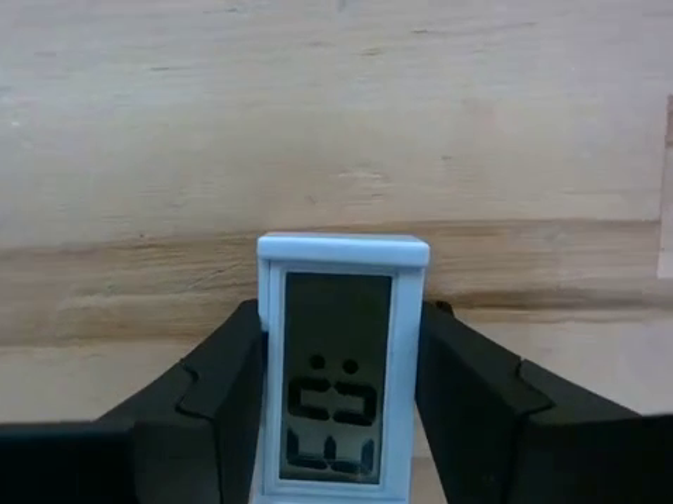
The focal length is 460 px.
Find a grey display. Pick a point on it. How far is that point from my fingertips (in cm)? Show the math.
Where the fingertips would meet: pixel (347, 327), depth ≈ 10.9 cm
Grey display: pixel (337, 303), depth ≈ 9.2 cm
Forward = object depth - fingertip depth = 9.2 - 10.9 = -1.7 cm
Right of the fingertips ≈ -0.4 cm
Down from the fingertips ≈ -0.8 cm
Straight-line distance = sqrt(forward^2 + right^2 + down^2) = sqrt((-1.7)^2 + (-0.4)^2 + (-0.8)^2) = 1.9 cm
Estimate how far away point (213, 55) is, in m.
0.098
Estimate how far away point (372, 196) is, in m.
0.103
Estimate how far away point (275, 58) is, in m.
0.098
